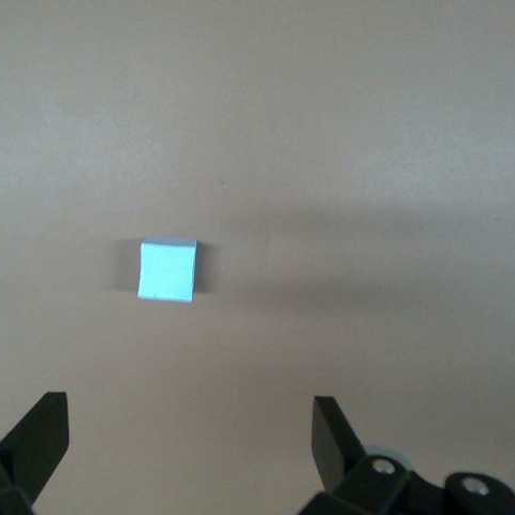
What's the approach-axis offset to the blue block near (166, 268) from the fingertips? Roughly 292 mm
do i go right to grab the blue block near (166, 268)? No
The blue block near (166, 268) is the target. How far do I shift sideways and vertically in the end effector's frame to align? Left: 45 mm and up: 30 mm
